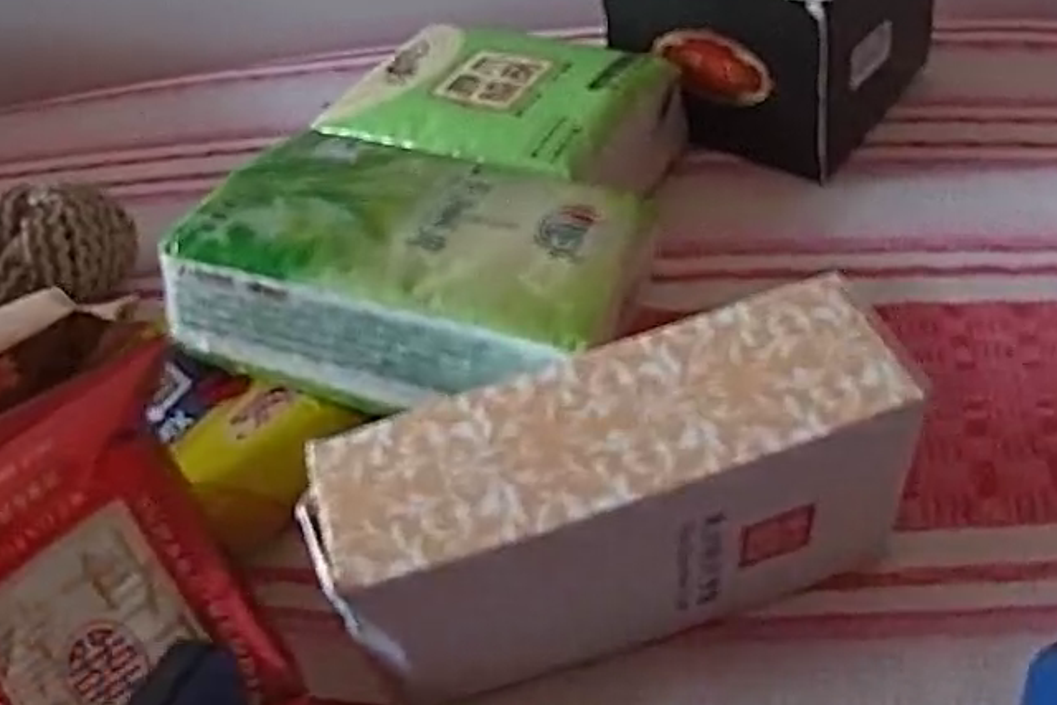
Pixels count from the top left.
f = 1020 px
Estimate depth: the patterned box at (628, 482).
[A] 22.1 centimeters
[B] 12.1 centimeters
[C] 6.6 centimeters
[B] 12.1 centimeters
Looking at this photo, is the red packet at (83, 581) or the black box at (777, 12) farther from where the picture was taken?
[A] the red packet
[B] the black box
[B] the black box
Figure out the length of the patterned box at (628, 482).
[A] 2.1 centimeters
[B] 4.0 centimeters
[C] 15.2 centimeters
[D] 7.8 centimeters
[D] 7.8 centimeters
